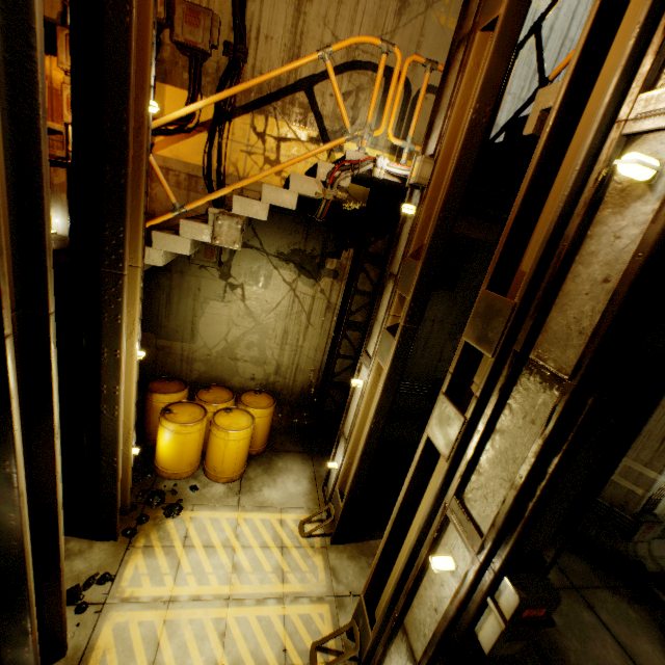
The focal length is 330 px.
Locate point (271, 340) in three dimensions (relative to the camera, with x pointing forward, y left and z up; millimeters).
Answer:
(7629, 1395, -179)

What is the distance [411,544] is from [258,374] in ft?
17.6

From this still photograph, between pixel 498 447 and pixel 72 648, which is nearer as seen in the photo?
pixel 498 447

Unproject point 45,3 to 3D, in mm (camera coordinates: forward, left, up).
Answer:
(5027, 4344, 4972)

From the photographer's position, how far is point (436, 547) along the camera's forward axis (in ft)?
10.0

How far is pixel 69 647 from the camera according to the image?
3705 mm

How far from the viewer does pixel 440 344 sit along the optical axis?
8438 mm

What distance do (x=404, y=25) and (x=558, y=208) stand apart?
19.2 ft

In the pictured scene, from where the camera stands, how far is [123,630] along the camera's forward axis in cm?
395

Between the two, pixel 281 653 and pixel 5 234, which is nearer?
pixel 5 234

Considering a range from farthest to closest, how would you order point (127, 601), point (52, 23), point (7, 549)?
point (52, 23) → point (127, 601) → point (7, 549)

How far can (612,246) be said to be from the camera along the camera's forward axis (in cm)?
195

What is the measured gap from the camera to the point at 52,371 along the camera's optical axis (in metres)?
2.49

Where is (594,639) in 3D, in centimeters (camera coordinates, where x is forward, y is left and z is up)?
(517, -408, -478)

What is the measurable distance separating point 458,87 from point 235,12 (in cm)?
412

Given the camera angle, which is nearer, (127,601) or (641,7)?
(641,7)

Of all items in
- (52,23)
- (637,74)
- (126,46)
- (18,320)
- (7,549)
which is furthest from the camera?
(52,23)

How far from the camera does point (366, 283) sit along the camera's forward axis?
6957 mm

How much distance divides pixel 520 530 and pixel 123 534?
5425 millimetres

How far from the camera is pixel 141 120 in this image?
346cm

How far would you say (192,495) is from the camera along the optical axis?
5.87 metres

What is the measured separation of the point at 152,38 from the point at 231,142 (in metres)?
2.88

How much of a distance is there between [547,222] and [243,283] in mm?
5724
